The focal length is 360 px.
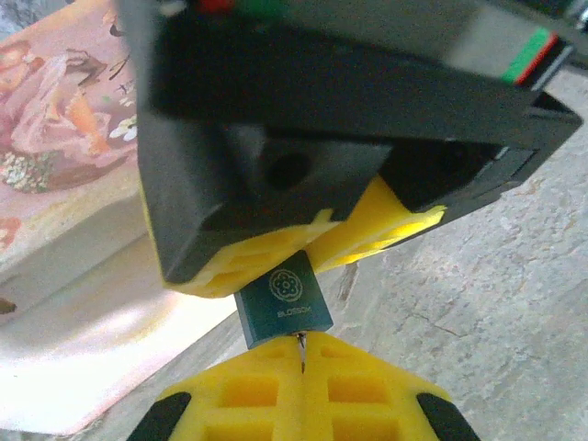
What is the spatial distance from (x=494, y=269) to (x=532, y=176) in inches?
2.03

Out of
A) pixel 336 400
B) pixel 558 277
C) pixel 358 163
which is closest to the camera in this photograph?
pixel 358 163

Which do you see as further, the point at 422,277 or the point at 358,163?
the point at 422,277

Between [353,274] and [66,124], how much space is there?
124mm

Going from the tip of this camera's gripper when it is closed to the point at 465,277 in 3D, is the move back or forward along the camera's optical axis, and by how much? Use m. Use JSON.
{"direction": "forward", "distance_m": 0.051}

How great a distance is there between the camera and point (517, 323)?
0.13 metres

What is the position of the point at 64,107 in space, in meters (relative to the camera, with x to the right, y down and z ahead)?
(-0.087, -0.042, 0.133)

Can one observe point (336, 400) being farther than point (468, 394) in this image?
No

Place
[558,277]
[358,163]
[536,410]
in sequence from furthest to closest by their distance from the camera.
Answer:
1. [558,277]
2. [536,410]
3. [358,163]

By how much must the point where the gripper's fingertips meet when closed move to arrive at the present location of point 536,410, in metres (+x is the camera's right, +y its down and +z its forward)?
(0.075, 0.025, 0.021)

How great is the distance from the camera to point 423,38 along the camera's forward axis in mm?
33

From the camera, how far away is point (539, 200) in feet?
0.51

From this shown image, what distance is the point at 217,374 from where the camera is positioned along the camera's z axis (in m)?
0.07

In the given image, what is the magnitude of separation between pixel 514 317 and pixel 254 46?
0.462ft

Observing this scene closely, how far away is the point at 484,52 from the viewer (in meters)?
0.04

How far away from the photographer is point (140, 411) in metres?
0.15

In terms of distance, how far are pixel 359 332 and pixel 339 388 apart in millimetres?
73

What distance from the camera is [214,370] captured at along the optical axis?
0.07m

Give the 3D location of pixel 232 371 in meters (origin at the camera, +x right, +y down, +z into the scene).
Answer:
(-0.013, 0.030, 0.072)

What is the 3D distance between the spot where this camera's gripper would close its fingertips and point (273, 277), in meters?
0.02

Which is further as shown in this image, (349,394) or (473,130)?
(349,394)

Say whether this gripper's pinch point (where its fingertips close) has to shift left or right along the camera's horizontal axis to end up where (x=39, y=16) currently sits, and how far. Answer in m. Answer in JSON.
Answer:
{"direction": "left", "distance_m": 0.322}

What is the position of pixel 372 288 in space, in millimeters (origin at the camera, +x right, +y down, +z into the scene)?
(31, 28, 151)

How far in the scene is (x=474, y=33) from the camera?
0.117 ft

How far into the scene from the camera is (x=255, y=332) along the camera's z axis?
87 millimetres

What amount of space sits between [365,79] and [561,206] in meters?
0.16
